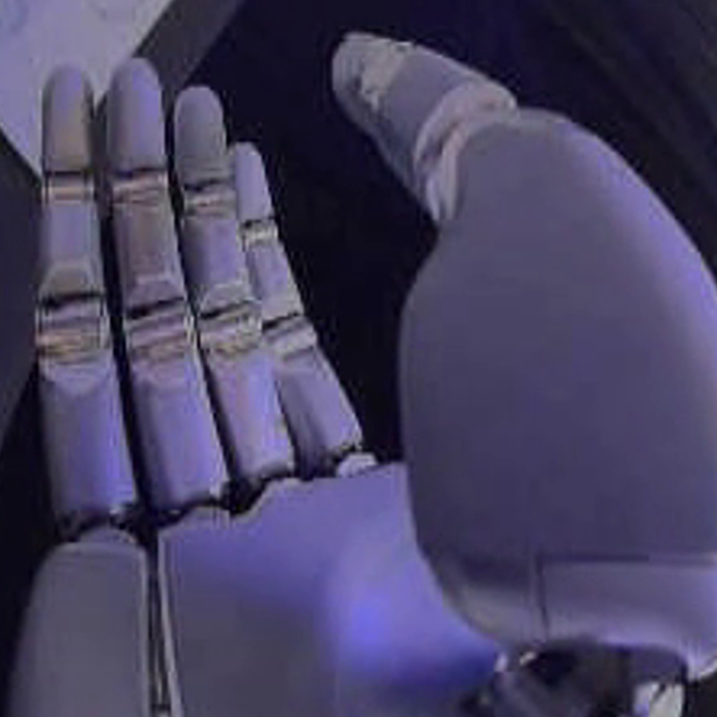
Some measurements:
**Could you figure out which of the spot at column 95, row 37 and the spot at column 169, row 4 is farther away?**
the spot at column 169, row 4

**Straight-line distance, the spot at column 95, row 37 to the spot at column 79, row 17? Roughly is fine. Spell it out.**
two centimetres

**Which object has the greater depth, the spot at column 79, row 17 or the spot at column 33, row 14?**
the spot at column 79, row 17

**How far does the spot at column 33, row 59 lie from the point of view of this shot? Roughly is fine. Spell it out.**
thirteen centimetres

**Give me the direct distance from the spot at column 169, row 4 to the spot at column 33, row 59. Roughly is fine. Spell it out.**
eleven centimetres

